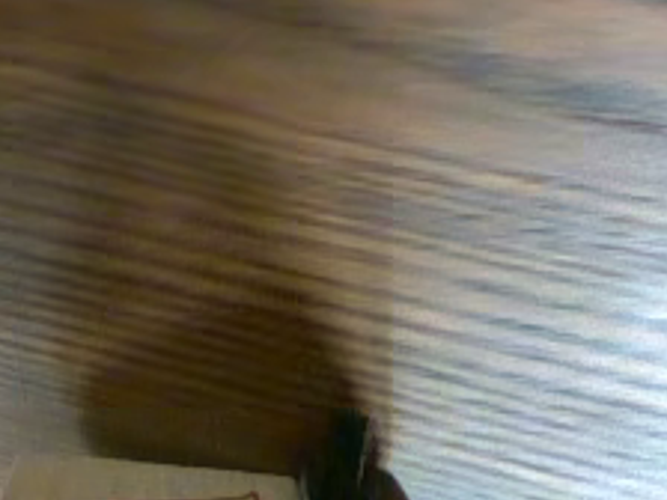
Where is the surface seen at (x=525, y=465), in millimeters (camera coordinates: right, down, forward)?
(17, 20, 100)

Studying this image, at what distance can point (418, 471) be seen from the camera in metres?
0.10

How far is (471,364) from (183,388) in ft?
0.09

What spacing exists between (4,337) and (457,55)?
5.2 centimetres

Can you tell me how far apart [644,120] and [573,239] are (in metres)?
0.01

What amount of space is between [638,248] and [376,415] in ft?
0.09

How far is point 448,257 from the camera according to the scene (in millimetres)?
88

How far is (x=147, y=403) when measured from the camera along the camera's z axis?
9.8 centimetres

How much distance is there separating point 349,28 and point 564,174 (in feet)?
0.07

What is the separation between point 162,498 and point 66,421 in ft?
0.05

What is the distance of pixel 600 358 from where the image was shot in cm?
9.3

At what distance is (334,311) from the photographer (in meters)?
0.09

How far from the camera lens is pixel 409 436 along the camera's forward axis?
3.89 inches

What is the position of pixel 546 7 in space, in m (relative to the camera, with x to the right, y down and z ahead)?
(0.015, -0.018, 0.076)

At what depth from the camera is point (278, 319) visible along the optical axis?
0.09 m

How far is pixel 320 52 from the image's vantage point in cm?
7.8

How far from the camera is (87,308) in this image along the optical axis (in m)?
0.09

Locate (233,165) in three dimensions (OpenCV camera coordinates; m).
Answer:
(-0.009, -0.007, 0.083)
